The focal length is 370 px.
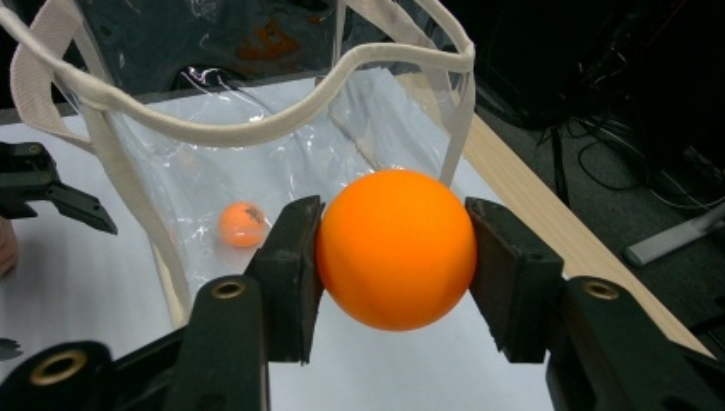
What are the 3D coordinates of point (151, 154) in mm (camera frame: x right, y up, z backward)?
(-219, 52, -385)

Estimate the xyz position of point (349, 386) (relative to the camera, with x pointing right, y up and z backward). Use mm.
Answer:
(-9, -137, -281)

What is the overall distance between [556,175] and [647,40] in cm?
72.0

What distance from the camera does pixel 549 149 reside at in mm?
1522

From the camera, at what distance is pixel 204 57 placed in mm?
378

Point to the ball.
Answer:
(394, 249)

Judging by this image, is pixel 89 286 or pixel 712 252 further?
pixel 712 252

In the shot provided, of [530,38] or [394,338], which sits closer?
[394,338]

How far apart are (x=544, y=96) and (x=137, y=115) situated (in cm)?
166.0

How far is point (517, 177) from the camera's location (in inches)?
19.06

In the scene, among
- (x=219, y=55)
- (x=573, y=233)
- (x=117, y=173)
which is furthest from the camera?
(x=573, y=233)

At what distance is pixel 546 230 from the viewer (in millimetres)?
433

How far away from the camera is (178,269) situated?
0.218 meters

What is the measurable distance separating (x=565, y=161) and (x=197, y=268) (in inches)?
60.17

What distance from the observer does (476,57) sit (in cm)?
152.2

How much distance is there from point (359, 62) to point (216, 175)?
232mm

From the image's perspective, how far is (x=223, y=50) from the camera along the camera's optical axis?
0.382 metres

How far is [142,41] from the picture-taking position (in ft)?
1.091
